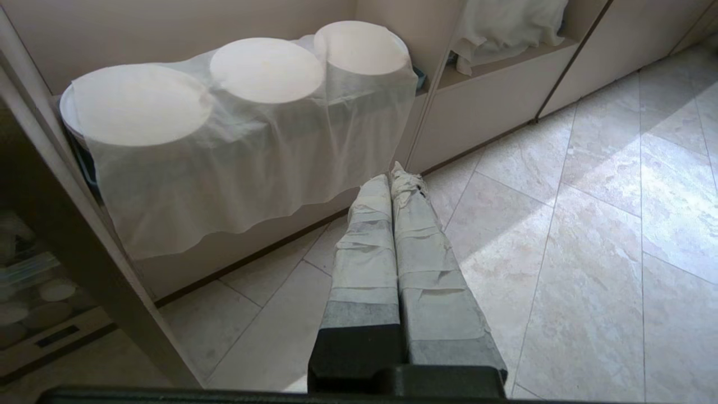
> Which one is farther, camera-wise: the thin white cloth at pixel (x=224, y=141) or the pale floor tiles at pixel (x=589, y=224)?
The pale floor tiles is further away.
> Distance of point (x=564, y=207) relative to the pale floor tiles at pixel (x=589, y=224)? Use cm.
Roughly 11.0 cm in a straight line.
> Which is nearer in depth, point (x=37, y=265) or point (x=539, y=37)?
I'd say point (x=37, y=265).
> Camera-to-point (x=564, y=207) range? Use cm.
About 145.4 cm from the camera.
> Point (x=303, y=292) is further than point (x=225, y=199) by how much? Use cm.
24.6 cm behind.
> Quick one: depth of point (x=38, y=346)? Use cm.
76.3 cm from the camera.
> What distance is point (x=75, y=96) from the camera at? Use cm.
65.0 cm from the camera.
